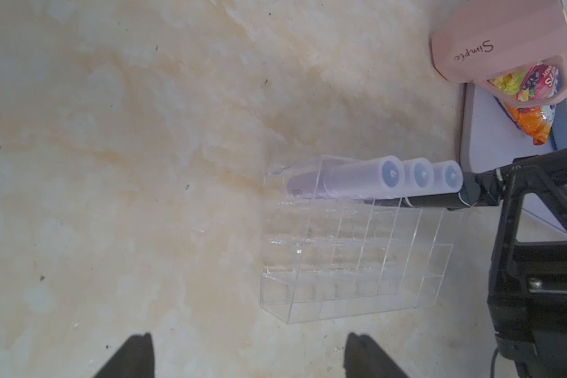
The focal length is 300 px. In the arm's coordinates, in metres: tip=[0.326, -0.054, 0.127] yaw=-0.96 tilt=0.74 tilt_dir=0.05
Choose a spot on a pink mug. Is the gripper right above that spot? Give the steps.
Pink mug: pixel (535, 21)
Spot straight below the gripper: (164, 279)
Gap right in the image ≈ 0.269 m
Gap up in the image ≈ 0.184 m
Image right, in the arm's axes = (cos(yaw), sin(yaw)) = (cos(-0.96), sin(-0.96)) = (0.574, -0.819)
Image up, in the arm's axes = (-sin(yaw), cos(yaw)) = (0.819, 0.574)
Move = gap right * image right + gap up * image up = 0.269 * (0.574, -0.819) + 0.184 * (0.819, 0.574) = (0.305, -0.115) m
Goal = tip + move = (0.326, -0.054) + (0.305, -0.115) = (0.631, -0.169) m
Distance to move = sqrt(0.305^2 + (-0.115)^2) = 0.326 m
Lined up (within 0.02 m)? 0.326 >= 0.02, so no
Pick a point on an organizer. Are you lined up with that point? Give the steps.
Organizer: pixel (355, 258)
Spot straight below the gripper: (164, 279)
Gap right in the image ≈ 0.163 m
Gap up in the image ≈ 0.004 m
Image right, in the arm's axes = (cos(yaw), sin(yaw)) = (cos(-0.96), sin(-0.96)) = (0.574, -0.819)
Image up, in the arm's axes = (-sin(yaw), cos(yaw)) = (0.819, 0.574)
Move = gap right * image right + gap up * image up = 0.163 * (0.574, -0.819) + 0.004 * (0.819, 0.574) = (0.097, -0.131) m
Goal = tip + move = (0.326, -0.054) + (0.097, -0.131) = (0.423, -0.185) m
Distance to move = sqrt(0.097^2 + (-0.131)^2) = 0.163 m
Lined up (within 0.02 m)? 0.163 >= 0.02, so no
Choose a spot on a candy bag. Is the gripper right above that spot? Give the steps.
Candy bag: pixel (529, 84)
Spot straight below the gripper: (164, 279)
Gap right in the image ≈ 0.374 m
Gap up in the image ≈ 0.170 m
Image right, in the arm's axes = (cos(yaw), sin(yaw)) = (cos(-0.96), sin(-0.96)) = (0.574, -0.819)
Image up, in the arm's axes = (-sin(yaw), cos(yaw)) = (0.819, 0.574)
Move = gap right * image right + gap up * image up = 0.374 * (0.574, -0.819) + 0.170 * (0.819, 0.574) = (0.354, -0.209) m
Goal = tip + move = (0.326, -0.054) + (0.354, -0.209) = (0.680, -0.263) m
Distance to move = sqrt(0.354^2 + (-0.209)^2) = 0.411 m
Lined up (within 0.02 m)? 0.411 >= 0.02, so no
